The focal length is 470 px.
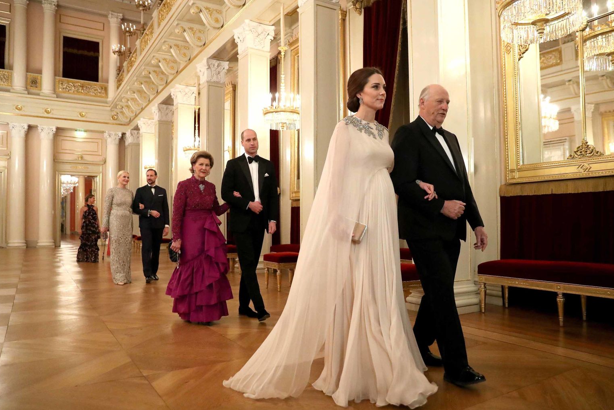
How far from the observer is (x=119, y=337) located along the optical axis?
3331mm

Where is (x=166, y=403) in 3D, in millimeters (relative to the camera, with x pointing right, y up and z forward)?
(-635, -897, 2100)

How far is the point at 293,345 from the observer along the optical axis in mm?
2228

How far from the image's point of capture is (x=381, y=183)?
230cm

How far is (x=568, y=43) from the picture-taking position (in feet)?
14.2

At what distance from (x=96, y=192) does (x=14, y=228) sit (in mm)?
3163

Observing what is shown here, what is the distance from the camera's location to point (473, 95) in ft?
15.4

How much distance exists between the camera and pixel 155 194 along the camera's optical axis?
7.21m

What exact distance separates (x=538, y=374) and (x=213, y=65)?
8.37 metres

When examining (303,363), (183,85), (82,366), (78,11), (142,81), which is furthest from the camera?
(78,11)

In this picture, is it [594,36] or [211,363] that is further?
[594,36]

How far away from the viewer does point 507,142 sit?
467 cm

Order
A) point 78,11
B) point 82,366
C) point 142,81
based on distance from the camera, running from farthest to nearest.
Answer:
point 78,11 > point 142,81 > point 82,366

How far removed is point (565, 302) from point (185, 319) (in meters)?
3.37

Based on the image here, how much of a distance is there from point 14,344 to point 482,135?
437 centimetres

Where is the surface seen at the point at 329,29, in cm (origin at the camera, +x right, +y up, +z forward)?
(29, 222, 590)

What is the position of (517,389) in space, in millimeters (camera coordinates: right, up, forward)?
(1015, -890, 2253)

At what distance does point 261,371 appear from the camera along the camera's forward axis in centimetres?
225

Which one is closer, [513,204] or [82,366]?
[82,366]

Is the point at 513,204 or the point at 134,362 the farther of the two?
the point at 513,204

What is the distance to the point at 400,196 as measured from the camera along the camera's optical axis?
8.00ft

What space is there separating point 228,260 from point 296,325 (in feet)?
19.2

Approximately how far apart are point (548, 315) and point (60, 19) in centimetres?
1864
